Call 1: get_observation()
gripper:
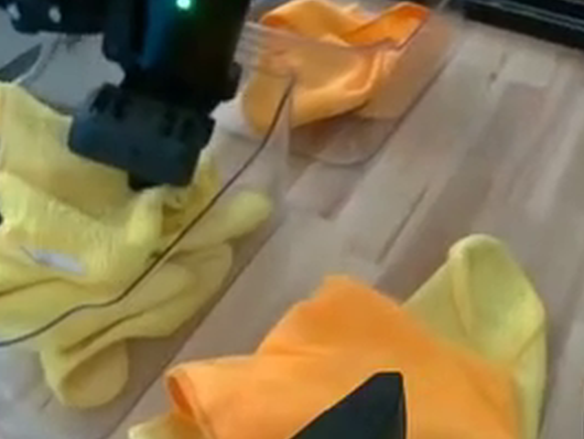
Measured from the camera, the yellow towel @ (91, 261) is 383 millimeters away.
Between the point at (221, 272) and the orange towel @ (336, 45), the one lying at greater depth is the orange towel @ (336, 45).
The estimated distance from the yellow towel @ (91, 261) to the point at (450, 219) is 248 millimeters.
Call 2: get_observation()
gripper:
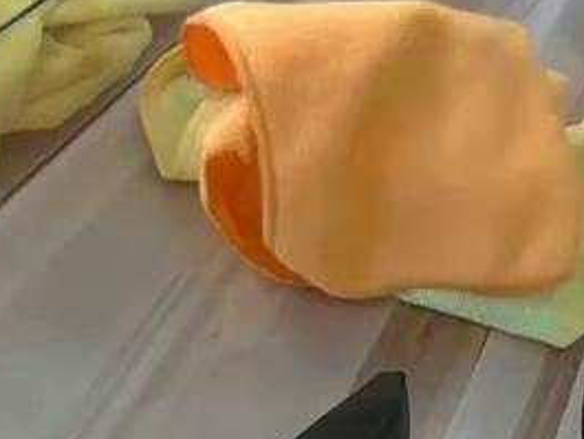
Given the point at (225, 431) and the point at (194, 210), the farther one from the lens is the point at (194, 210).
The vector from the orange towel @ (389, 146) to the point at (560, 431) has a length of 143 millimeters.
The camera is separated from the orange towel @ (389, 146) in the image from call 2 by 289 millimeters.
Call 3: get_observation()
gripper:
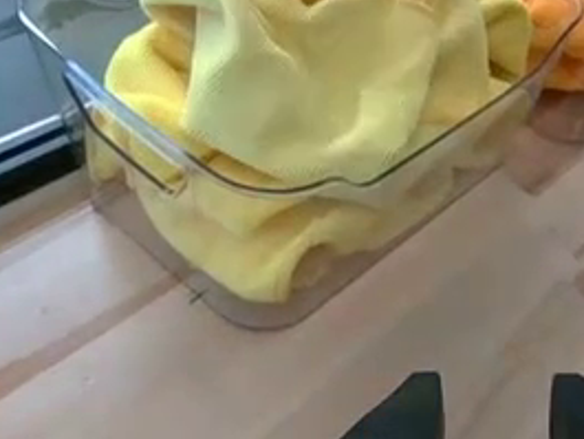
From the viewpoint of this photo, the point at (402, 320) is 363 millimeters away.
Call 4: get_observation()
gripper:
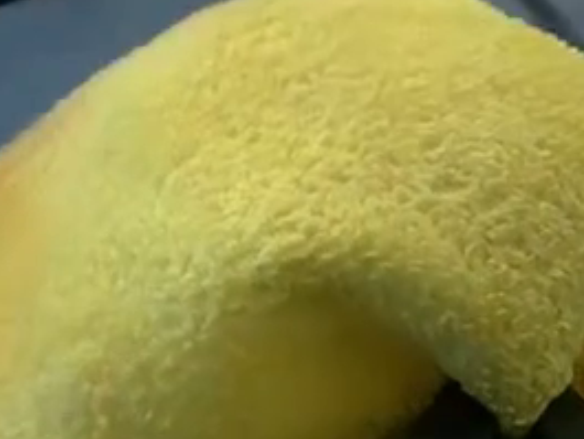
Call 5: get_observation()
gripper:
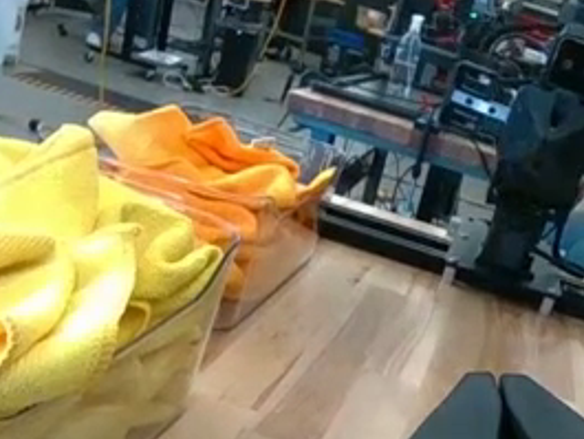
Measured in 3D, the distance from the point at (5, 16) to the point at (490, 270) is 4260 millimeters.
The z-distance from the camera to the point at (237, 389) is 462 millimeters.
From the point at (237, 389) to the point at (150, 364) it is 97 millimeters.
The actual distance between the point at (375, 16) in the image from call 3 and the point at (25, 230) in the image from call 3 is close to 204 millimeters.
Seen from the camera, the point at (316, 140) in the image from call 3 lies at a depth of 296 millimeters.
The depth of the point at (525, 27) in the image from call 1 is 709 millimeters.
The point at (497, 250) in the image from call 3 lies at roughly 401 millimeters from the camera.
